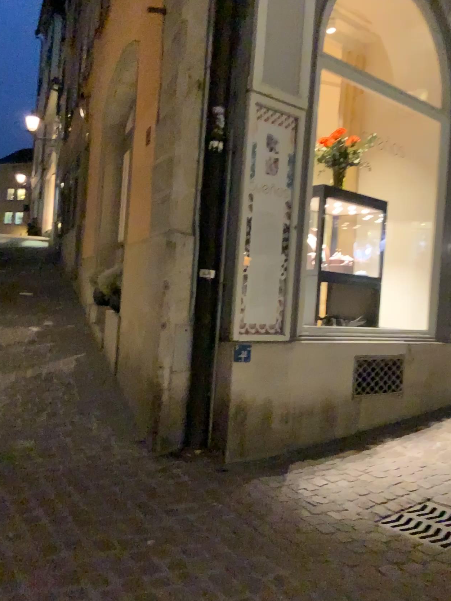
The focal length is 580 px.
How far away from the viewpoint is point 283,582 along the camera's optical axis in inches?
89.0

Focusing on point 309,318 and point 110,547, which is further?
point 309,318

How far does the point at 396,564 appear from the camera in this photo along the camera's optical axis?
2526 mm

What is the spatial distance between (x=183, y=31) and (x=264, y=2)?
1.85ft

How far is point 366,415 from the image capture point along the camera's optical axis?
4716 millimetres

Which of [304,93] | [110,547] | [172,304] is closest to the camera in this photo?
[110,547]

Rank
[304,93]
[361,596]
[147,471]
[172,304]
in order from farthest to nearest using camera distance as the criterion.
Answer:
[304,93], [172,304], [147,471], [361,596]

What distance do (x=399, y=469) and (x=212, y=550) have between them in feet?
5.82

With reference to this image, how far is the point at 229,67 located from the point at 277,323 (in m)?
1.76

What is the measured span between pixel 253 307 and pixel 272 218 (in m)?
0.62

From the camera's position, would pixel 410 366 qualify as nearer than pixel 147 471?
No

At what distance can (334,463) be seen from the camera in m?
3.81

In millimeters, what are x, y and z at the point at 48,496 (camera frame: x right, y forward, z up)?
(-869, 2829, -959)

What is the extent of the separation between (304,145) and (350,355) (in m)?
1.68

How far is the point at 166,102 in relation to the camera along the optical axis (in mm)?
3962

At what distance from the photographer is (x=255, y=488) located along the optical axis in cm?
325

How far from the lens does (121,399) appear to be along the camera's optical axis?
4576 millimetres

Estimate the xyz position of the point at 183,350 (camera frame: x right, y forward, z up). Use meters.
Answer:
(-0.27, 3.74, -0.32)

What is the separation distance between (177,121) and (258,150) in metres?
0.58

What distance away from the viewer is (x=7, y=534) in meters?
2.44

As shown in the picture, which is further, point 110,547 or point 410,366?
point 410,366

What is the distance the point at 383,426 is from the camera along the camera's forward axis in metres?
4.82

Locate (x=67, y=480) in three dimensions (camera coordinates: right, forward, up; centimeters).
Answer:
(-83, 304, -95)
